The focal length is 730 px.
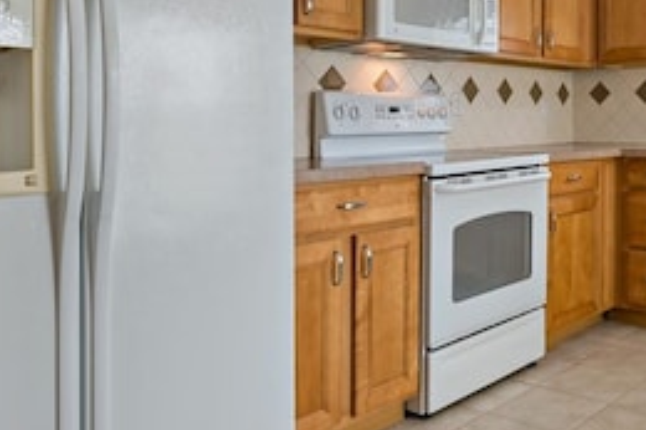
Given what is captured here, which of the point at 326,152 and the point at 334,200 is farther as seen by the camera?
the point at 326,152

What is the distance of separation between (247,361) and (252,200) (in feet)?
1.29

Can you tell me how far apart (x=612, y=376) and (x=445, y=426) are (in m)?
0.83

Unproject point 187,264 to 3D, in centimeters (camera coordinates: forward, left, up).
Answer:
(179, 29, -10)

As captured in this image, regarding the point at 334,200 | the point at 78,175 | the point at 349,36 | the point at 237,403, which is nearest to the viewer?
the point at 78,175

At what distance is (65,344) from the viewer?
165cm

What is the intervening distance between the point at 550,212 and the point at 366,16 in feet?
4.04

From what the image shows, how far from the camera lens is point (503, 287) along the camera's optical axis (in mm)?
2978

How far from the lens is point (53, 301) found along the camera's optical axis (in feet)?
5.33

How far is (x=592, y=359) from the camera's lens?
3.26 metres

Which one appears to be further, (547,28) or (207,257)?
(547,28)

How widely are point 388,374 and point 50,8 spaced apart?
5.31 ft

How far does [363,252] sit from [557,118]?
2.38 m

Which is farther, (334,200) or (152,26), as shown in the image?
(334,200)

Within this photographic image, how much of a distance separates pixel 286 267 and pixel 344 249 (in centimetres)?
48

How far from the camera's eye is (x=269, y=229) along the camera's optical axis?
1933 millimetres

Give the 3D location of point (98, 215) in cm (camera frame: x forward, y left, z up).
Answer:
(165, 44, 1)

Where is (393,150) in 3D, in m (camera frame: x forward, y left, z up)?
(3.05, -0.30, 0.27)

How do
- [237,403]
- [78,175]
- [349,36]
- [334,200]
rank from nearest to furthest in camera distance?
[78,175]
[237,403]
[334,200]
[349,36]

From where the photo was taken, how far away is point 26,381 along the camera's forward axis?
1616mm

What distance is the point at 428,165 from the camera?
2.62 meters

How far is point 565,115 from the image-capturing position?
4.40 metres

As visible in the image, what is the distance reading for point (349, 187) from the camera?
2423 millimetres
